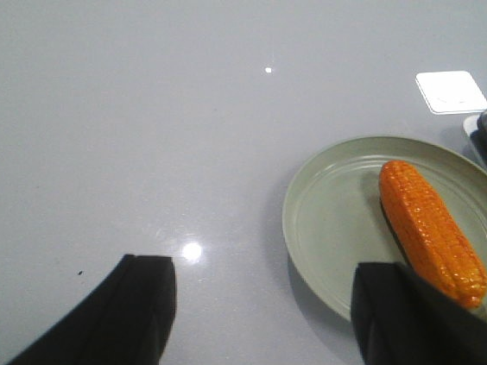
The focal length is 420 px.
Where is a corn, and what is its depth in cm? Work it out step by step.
Location: (440, 254)
Edge pixels: (383, 165), (474, 307)
Span in pixels = sqrt((474 - 383)^2 + (307 - 165)^2) = 169 px
Real span ≈ 13.1 cm
Distance from the camera = focal length * real span / span in pixels = 420 * 13.1 / 169 = 32.6 cm
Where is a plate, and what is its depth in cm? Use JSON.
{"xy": [334, 226], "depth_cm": 36.2}
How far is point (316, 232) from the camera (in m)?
0.356
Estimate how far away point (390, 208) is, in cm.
35.0
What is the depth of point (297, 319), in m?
0.319
